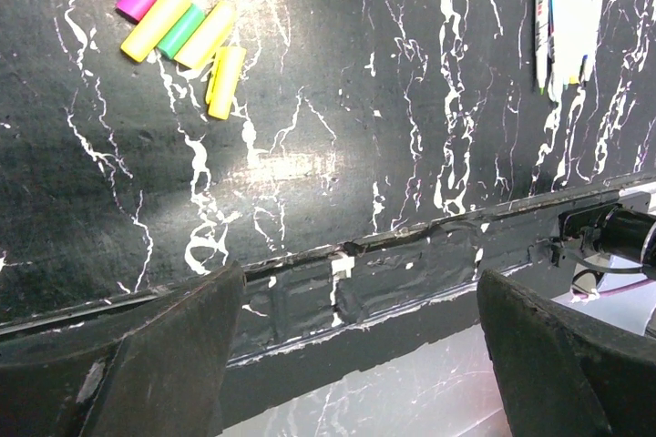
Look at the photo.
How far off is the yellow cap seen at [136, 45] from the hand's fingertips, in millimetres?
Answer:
164
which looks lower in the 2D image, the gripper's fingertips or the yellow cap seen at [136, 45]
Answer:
the gripper's fingertips
